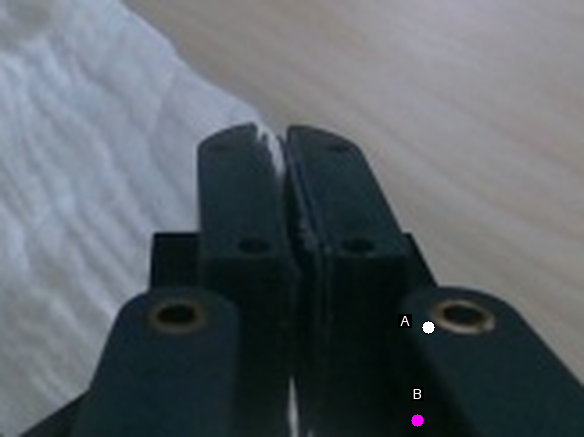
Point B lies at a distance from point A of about 8 millimeters.
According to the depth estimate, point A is 71 millimeters from the camera.
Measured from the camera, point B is 69 millimeters away.
